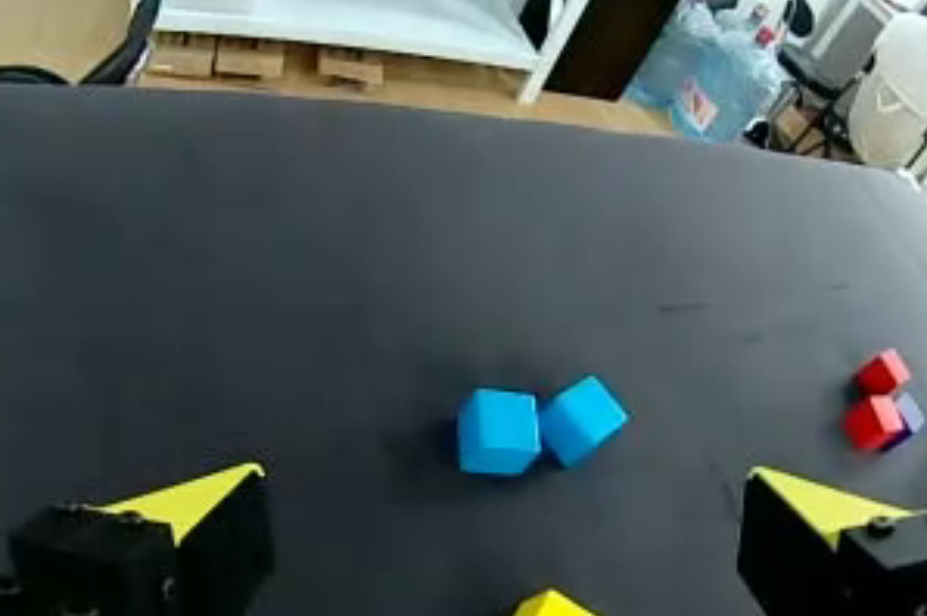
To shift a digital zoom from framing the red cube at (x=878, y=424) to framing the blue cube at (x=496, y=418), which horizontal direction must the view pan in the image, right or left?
left
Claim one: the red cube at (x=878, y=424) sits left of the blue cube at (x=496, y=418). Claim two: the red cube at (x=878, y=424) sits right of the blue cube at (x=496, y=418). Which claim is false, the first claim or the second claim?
the first claim
